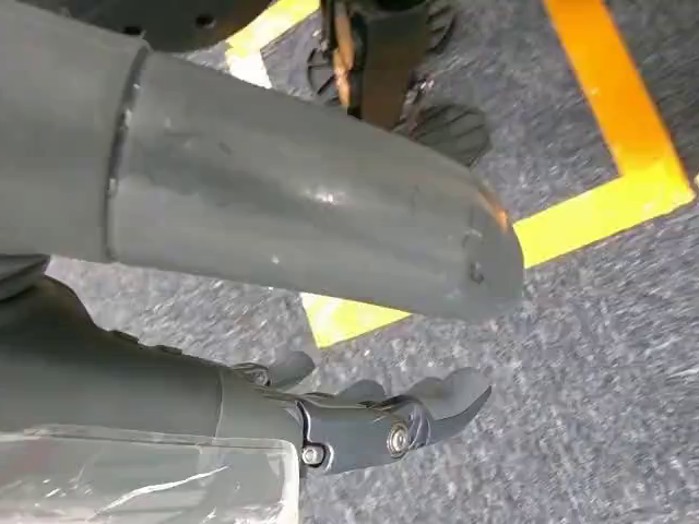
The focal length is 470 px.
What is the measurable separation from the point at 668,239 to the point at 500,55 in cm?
31.1

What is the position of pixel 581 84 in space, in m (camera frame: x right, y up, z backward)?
(0.285, 0.218, -0.570)

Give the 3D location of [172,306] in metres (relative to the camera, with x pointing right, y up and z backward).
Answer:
(-0.297, -0.075, -0.803)

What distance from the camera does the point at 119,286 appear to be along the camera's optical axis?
0.857m

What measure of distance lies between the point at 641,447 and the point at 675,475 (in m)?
0.041

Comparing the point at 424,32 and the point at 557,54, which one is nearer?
the point at 424,32

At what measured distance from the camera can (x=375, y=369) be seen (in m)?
0.646

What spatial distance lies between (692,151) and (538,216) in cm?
17.8

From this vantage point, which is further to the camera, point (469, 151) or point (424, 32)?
point (469, 151)

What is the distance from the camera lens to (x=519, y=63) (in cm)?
60.4

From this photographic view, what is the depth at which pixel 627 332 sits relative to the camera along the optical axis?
1.720 feet

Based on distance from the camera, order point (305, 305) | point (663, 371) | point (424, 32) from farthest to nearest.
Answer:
point (305, 305)
point (663, 371)
point (424, 32)

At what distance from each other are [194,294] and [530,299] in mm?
523

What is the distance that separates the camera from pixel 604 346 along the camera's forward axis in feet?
1.747

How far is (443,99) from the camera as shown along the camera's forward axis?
64.0 centimetres

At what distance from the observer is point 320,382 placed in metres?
0.676

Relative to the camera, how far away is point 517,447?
1.836 ft

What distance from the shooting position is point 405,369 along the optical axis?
24.70 inches

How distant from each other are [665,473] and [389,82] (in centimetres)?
50.2

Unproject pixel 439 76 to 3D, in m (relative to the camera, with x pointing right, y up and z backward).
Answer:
(0.124, 0.255, -0.648)

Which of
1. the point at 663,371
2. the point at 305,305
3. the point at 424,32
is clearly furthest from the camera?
the point at 305,305

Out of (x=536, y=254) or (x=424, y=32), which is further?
(x=536, y=254)

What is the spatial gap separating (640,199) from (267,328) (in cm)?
52.8
